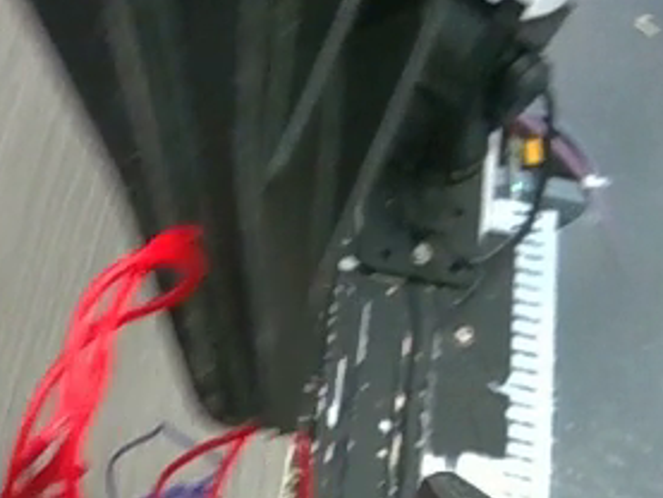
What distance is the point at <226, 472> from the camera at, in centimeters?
Looking through the camera, the point at <226, 472> is about 51.7 centimeters away.
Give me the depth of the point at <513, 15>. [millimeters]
The distance from the camera to the point at <513, 15> is 525 millimeters.
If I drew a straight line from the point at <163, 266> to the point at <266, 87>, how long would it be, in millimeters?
The distance of the point at <163, 266> from the point at <266, 87> is about 29 millimeters.
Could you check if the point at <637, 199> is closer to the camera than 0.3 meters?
No
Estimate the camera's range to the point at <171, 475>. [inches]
Measured from the camera, the point at <171, 475> is 20.1 inches away.
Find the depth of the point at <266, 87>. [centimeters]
The point at <266, 87> has a depth from the camera of 14.6 centimeters.
